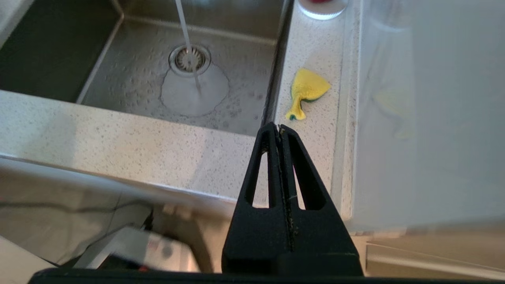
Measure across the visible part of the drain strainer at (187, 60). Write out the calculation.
Physical size ≈ 11.4 cm
Edges: (169, 61), (210, 59)
Size in pixels = √((210 - 169)² + (61 - 59)²) = 41 px
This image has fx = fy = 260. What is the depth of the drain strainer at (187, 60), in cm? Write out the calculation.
Depth = focal length × physical size / size in pixels = 260 × 11.4 / 41 = 72.3 cm
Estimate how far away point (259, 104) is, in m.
0.68
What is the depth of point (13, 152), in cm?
39.1
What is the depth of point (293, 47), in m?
0.47
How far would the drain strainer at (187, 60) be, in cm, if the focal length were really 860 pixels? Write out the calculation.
Depth = focal length × physical size / size in pixels = 860 × 11.4 / 41 = 239.1 cm
